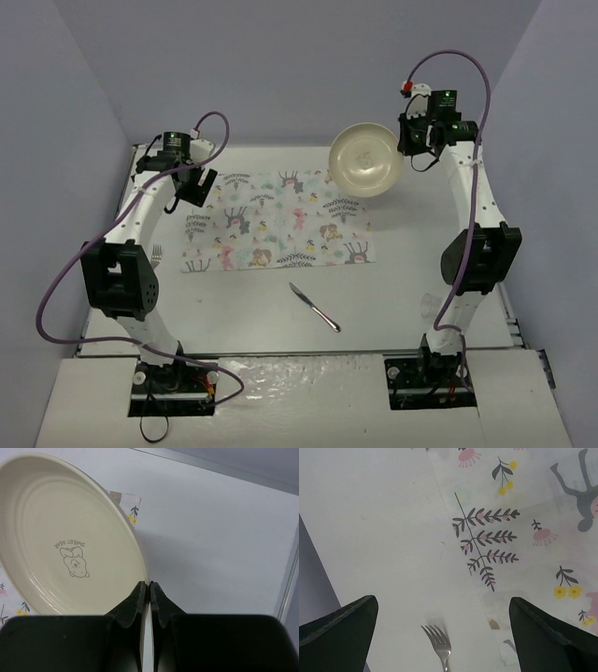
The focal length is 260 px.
Operator: How far back from the lens is the point at [357, 524]?
Robot: 334 mm.
Operator: Distance from camera: which is greater, the point at [589, 512] or the fork at pixel [443, 655]?
Robot: The fork at pixel [443, 655].
Operator: the depth at the point at [534, 647]?
Robot: 103 mm.
Operator: Based on this photo, what's the distance between the fork at pixel [443, 655] and the point at [324, 507]?
Robot: 256 mm.
Operator: The point at [534, 647] is how far from the point at [318, 462]?
Robot: 340 mm.
Operator: Tell me how far into the scene the point at [436, 473] sits, measured from the camera.
Robot: 281 mm.
